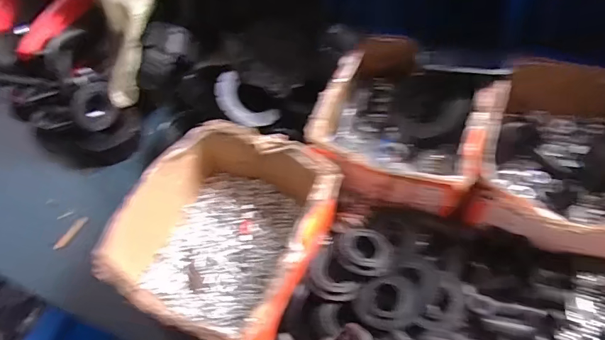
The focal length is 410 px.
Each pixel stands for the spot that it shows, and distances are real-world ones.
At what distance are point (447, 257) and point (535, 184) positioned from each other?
12.0 centimetres

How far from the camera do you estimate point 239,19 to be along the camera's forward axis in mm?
473

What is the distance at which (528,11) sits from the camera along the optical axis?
43.3cm

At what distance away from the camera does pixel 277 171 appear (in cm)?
38.5

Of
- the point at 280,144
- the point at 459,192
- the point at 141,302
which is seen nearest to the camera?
the point at 141,302

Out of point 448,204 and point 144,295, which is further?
point 448,204

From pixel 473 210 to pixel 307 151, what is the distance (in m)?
0.148

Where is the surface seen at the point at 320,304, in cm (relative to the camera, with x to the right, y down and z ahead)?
(1.4, 10.5, 31.6)

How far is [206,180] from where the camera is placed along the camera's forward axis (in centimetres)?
40.7

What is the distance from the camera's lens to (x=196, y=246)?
37.2cm

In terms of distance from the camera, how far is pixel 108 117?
44.1cm

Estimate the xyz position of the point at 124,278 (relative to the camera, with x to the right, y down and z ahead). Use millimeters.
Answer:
(-128, 78, 291)

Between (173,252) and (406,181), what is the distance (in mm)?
213

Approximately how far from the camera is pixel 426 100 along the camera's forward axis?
1.356ft

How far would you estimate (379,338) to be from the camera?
304mm

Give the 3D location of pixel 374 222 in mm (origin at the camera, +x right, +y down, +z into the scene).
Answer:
(62, 45, 352)

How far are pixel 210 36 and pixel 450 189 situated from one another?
30.0cm

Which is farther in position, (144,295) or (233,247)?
(233,247)

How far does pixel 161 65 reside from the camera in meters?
0.446

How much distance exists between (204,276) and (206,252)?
0.075ft

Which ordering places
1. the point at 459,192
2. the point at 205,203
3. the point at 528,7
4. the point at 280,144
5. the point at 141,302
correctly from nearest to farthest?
the point at 141,302, the point at 459,192, the point at 280,144, the point at 205,203, the point at 528,7

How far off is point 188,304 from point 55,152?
0.819ft
